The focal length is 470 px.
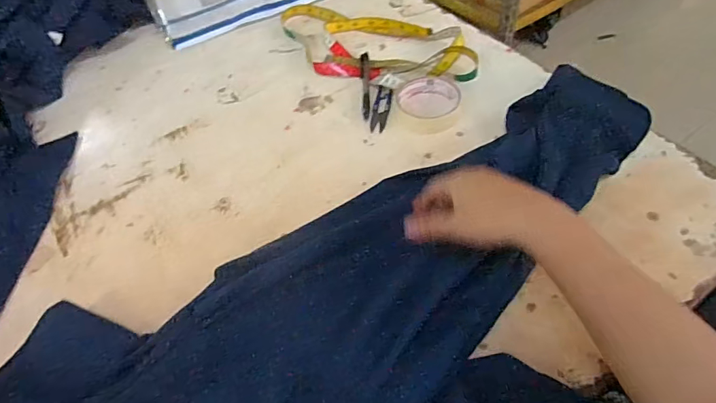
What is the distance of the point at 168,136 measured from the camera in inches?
24.99

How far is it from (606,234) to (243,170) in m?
0.412

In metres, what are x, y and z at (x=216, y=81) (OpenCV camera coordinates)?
(-0.206, -0.176, 0.698)

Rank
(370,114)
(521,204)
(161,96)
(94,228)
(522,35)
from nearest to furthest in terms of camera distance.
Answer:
(521,204), (94,228), (370,114), (161,96), (522,35)

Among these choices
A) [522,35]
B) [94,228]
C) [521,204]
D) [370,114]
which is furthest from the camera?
[522,35]

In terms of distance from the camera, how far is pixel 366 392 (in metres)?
0.385

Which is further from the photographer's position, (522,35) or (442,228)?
(522,35)

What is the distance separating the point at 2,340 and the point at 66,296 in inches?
2.62

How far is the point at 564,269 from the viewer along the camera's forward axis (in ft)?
1.181

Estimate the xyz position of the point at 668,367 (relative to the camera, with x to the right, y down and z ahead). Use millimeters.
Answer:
(215, 115, 325)

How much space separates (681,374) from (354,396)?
0.775 feet

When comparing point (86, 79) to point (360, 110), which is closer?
point (360, 110)

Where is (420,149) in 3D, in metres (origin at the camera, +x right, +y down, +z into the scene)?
(0.075, -0.063, 0.572)

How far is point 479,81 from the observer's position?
0.637m

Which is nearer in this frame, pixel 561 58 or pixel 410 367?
pixel 410 367

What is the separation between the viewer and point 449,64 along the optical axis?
66.0 cm

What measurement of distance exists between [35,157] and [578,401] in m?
0.699

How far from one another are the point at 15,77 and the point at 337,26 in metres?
0.464

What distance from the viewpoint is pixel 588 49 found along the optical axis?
2.010m

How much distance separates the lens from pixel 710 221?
46.9cm

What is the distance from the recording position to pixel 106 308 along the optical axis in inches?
18.86

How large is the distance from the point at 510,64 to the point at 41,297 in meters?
0.634

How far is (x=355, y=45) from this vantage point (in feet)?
2.357
